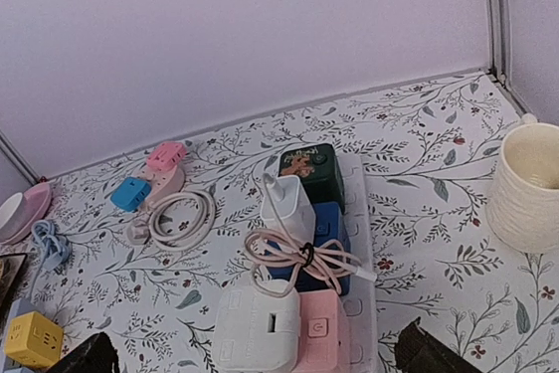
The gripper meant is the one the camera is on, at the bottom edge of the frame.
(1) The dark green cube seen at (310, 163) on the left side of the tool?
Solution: No.
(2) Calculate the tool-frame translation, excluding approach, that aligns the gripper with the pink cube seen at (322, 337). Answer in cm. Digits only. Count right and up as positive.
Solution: (4.4, -8.6)
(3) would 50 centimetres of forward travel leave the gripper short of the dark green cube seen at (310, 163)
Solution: No.
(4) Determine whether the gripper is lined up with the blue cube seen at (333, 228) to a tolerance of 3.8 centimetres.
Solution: No.
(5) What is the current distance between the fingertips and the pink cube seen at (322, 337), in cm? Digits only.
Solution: 12.1
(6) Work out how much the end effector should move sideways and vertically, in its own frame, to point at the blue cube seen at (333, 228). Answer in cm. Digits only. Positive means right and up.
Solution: (6.3, -5.6)
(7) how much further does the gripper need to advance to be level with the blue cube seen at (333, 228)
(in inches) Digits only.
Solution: 6.1
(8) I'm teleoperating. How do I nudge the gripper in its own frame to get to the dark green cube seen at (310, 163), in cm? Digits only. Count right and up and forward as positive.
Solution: (5.6, -3.5, 23.6)
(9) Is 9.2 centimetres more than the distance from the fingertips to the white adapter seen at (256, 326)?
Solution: No.
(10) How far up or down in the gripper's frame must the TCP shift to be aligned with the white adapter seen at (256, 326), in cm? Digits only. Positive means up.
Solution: -8.3
